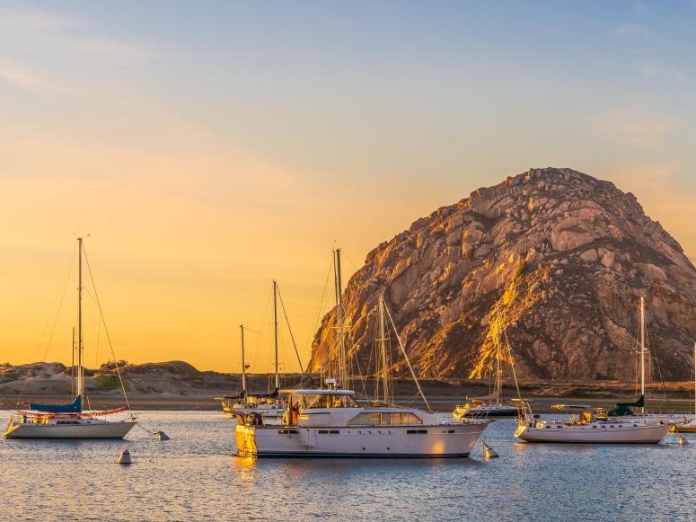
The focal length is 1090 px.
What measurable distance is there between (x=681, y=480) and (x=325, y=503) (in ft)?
87.0

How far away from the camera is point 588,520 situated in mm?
50190

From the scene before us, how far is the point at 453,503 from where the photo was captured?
5587 centimetres

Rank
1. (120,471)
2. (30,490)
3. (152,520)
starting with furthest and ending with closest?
(120,471) > (30,490) > (152,520)

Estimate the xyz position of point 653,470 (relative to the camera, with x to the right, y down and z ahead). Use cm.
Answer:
(2147, 1473, 7629)

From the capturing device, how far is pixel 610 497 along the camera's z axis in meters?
59.4

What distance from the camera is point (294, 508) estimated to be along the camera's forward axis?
53.6 metres

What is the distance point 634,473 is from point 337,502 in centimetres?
2671

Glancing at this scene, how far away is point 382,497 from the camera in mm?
58203

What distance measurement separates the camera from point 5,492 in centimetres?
6024

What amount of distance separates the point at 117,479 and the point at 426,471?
65.1 feet

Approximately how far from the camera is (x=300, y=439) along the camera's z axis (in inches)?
3039

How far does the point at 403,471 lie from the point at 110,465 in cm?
2135

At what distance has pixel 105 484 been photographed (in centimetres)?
6473

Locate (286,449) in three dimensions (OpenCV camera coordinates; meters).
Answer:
(-4.47, 13.63, 78.70)

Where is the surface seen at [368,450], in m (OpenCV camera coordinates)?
(1.44, 13.25, 76.05)

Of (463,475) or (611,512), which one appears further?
(463,475)

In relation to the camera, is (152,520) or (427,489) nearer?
(152,520)

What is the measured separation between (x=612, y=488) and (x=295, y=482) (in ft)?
61.6

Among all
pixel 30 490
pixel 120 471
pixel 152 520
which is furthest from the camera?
pixel 120 471

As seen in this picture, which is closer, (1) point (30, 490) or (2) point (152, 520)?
(2) point (152, 520)

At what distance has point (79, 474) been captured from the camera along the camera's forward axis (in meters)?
71.0

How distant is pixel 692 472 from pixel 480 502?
2534 centimetres
